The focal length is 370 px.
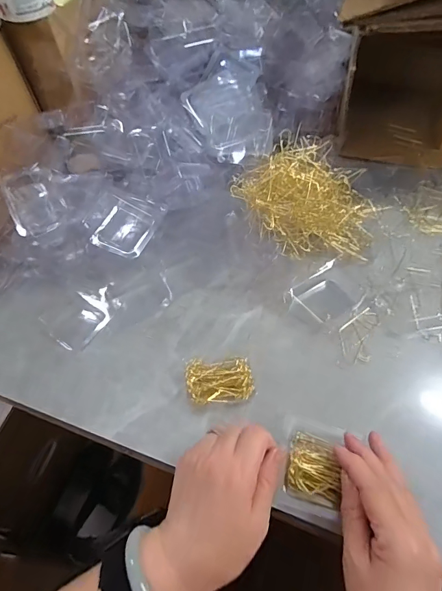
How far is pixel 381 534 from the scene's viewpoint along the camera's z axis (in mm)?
299

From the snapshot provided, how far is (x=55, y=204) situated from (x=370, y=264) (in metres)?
0.460

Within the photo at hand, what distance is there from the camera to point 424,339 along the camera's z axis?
0.450m

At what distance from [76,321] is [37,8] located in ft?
1.416

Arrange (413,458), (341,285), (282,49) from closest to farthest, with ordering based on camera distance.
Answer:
(413,458) < (341,285) < (282,49)

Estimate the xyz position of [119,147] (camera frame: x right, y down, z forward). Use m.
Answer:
(-0.156, -0.227, 0.530)

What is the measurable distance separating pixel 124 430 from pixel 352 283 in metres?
0.328

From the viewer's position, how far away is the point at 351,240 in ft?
1.708

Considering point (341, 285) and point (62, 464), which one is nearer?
point (341, 285)

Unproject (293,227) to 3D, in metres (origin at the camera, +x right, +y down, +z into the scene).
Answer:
(0.097, -0.094, 0.498)

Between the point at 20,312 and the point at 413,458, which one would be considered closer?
the point at 413,458

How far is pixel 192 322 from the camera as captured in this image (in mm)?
477

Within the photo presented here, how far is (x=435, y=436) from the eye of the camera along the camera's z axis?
39.7 cm

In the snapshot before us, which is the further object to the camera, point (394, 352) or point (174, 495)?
point (394, 352)

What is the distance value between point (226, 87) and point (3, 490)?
93.7 centimetres

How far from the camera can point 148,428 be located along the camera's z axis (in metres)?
0.406

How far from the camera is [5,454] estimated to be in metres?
0.788

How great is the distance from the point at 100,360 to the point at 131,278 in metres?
0.123

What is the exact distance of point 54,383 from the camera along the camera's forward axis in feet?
1.495

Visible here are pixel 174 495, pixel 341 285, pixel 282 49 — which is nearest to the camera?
pixel 174 495

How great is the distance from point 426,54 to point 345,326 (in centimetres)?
70.1

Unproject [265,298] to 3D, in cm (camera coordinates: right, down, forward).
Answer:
(5.8, 0.1, 49.2)

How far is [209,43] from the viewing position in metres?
0.504
